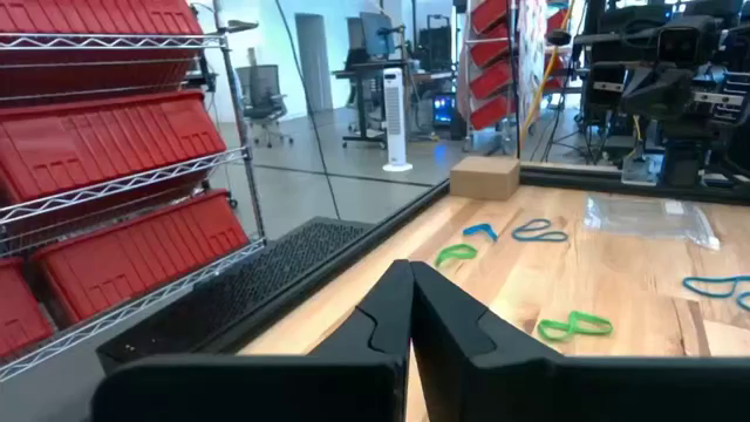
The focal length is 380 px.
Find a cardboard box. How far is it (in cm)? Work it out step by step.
Location: (485, 176)
Opposite edges: (450, 177), (518, 179)
Size in the image = sqrt((518 - 450)**2 + (179 - 177)**2) = 68 px
True size ~ 12.2 cm
Distance = focal length * true size / size in the image = 380 * 12.2 / 68 = 68.2 cm
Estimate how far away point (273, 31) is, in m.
4.766
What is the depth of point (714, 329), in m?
0.333
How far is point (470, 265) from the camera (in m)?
0.470
